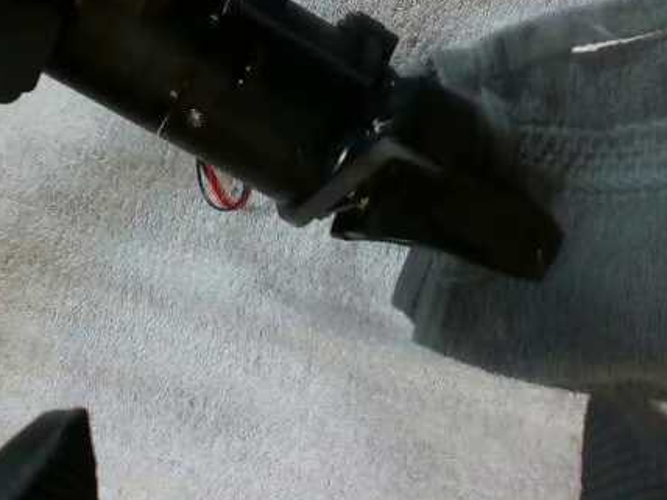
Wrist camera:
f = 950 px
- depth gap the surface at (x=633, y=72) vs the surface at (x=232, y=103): 8.3 cm.
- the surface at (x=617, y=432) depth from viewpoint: 10.8 cm.
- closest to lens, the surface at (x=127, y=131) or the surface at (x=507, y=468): The surface at (x=507, y=468).
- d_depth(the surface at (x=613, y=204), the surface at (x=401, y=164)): 7.2 cm.
